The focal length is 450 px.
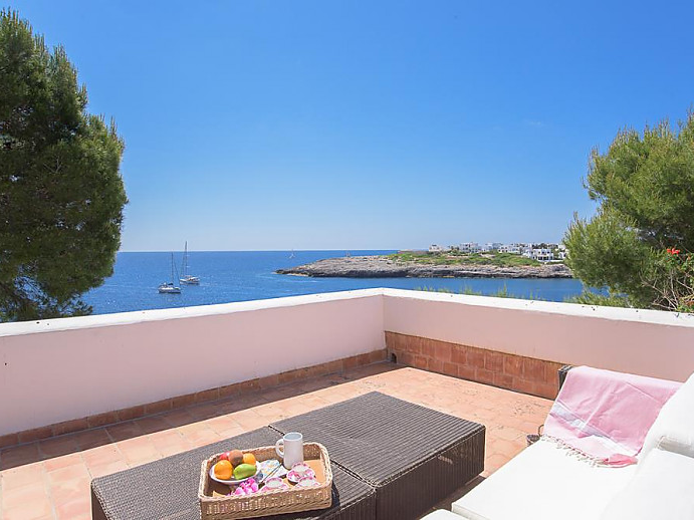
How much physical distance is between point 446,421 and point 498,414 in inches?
52.1

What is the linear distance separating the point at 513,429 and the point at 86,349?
3368mm

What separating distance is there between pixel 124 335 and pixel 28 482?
1175 millimetres

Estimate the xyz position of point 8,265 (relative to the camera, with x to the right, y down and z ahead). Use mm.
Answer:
(-5319, 89, 7137)

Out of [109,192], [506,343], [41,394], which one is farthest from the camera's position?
[109,192]

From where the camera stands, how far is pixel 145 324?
3753mm

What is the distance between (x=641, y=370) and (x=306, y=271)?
42109 mm

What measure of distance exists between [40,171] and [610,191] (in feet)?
30.7

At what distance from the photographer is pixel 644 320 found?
11.6 feet

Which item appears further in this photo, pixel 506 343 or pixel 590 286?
pixel 590 286

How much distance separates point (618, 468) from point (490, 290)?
18.6 ft

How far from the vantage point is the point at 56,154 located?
23.9ft

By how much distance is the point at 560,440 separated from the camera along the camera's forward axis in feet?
7.64

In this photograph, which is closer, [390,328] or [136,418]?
[136,418]

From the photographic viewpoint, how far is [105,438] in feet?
11.1

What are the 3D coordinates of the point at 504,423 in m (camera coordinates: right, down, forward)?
(1.27, 1.31, 3.54)

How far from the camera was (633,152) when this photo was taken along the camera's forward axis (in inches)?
295

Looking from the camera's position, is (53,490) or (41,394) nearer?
(53,490)

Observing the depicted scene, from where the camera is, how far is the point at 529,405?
392 cm

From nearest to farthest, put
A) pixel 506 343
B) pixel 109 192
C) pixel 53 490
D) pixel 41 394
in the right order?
1. pixel 53 490
2. pixel 41 394
3. pixel 506 343
4. pixel 109 192

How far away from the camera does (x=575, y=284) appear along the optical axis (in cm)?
820

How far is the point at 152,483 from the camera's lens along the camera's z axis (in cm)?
193

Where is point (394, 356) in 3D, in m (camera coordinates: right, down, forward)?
(0.58, 1.18, 5.40)
